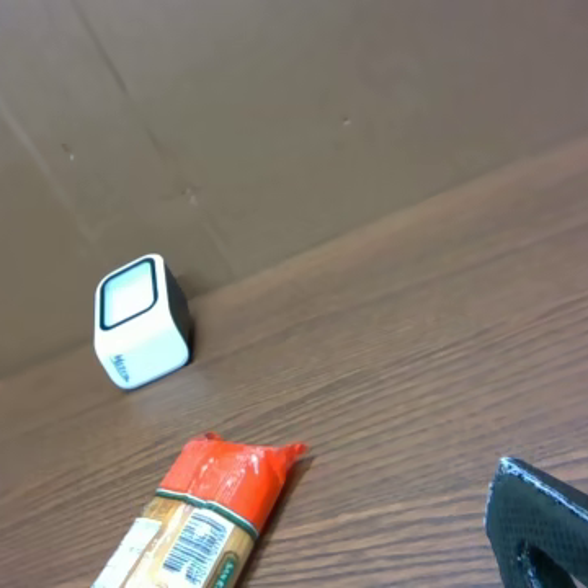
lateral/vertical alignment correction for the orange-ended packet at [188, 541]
0.023 metres left, 0.179 metres down
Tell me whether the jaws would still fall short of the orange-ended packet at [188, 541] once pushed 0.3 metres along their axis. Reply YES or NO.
NO
